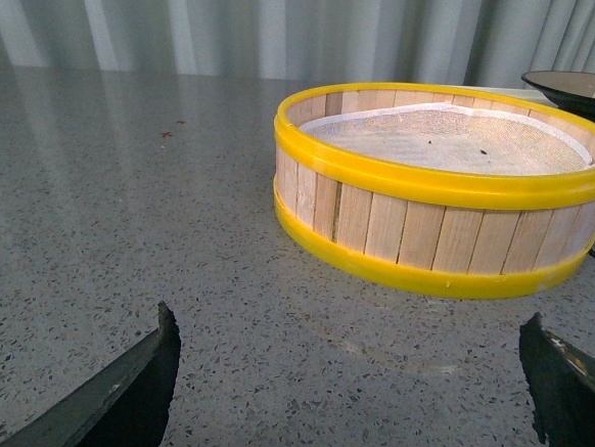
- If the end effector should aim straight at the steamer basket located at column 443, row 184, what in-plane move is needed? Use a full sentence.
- Aligning the claw with the steamer basket located at column 443, row 184 in the tool frame takes 2.1 inches to the right and 0.1 inches up.
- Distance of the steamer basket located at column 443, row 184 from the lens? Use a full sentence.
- The steamer basket located at column 443, row 184 is at a depth of 7.3 inches.
